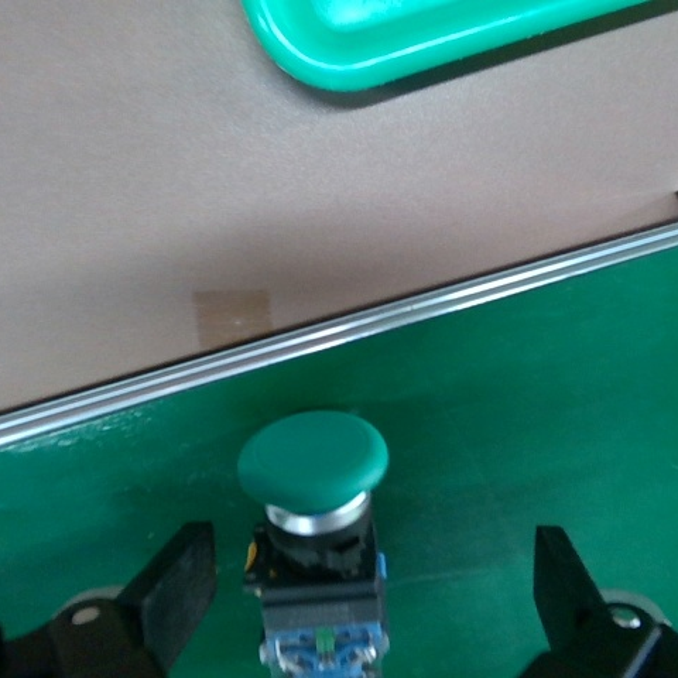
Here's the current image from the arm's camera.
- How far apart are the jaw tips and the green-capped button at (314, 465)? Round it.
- 0.04 m
